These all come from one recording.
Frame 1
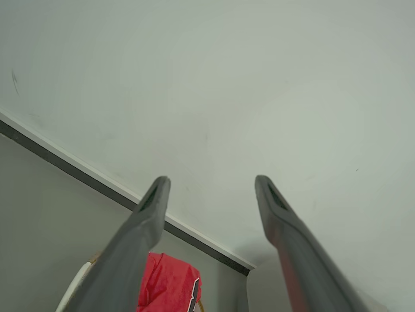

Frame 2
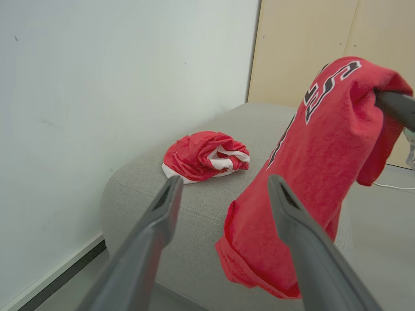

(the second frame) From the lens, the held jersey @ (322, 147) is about 18 cm away.
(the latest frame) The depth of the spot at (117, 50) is 58 cm.
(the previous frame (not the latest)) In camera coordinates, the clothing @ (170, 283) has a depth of 43 cm.
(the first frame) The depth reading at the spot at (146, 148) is 61 cm.
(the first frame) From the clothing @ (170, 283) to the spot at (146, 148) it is 36 cm.
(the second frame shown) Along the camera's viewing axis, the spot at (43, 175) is 49 cm out.
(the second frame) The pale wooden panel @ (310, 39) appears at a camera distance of 134 cm.
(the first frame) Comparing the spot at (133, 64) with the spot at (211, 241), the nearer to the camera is the spot at (133, 64).
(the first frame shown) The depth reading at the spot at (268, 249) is 82 cm.
